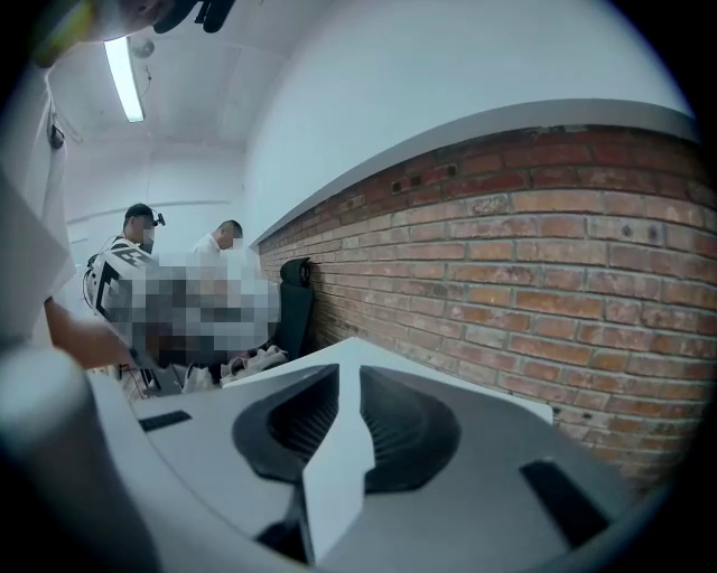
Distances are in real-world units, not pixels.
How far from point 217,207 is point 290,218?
approximately 178.2 cm

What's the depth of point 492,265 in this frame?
approximately 36.1 cm

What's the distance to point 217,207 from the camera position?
approximately 185.2 cm

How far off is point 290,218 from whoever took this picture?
approximately 105.3 cm

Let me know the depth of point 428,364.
approximately 53.7 cm

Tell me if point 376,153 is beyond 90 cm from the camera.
no

